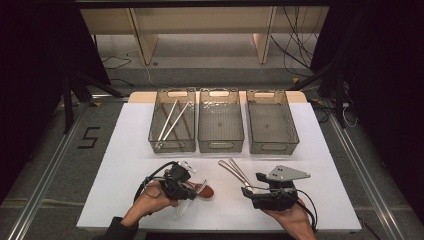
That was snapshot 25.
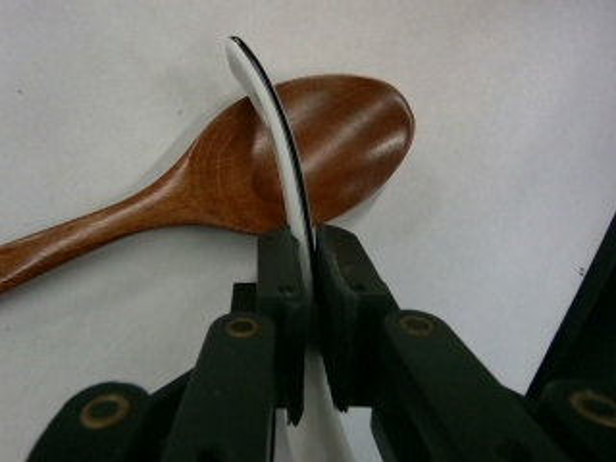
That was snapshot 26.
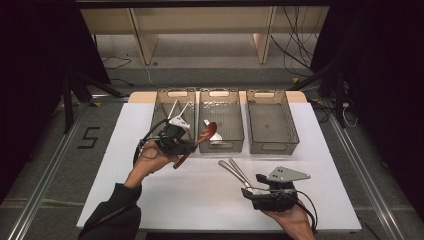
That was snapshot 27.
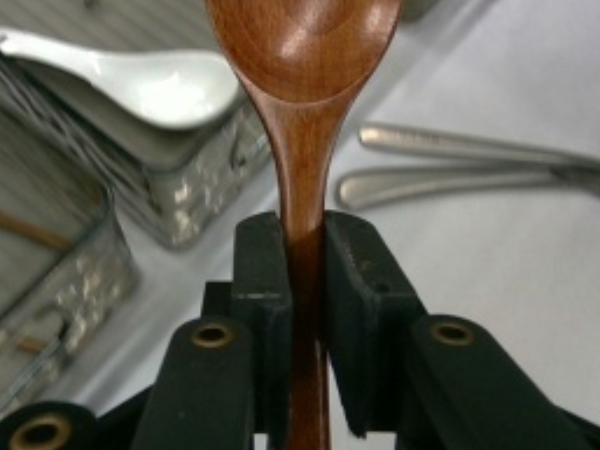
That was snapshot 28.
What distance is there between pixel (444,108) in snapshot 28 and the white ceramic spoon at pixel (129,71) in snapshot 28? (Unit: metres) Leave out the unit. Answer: 0.159
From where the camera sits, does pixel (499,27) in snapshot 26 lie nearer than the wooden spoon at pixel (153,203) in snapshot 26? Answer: no
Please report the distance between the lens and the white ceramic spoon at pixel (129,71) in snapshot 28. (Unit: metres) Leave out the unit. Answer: 0.228
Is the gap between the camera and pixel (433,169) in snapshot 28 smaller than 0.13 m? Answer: no
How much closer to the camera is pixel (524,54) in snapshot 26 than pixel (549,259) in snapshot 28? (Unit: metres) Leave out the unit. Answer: 0.077
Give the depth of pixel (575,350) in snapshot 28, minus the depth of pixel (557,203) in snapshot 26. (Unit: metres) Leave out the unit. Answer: 0.067
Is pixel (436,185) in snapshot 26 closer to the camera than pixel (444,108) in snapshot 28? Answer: yes
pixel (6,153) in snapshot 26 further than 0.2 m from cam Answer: no
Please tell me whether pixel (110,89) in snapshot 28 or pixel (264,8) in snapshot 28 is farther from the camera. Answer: pixel (110,89) in snapshot 28
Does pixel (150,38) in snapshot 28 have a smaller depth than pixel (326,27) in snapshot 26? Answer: no
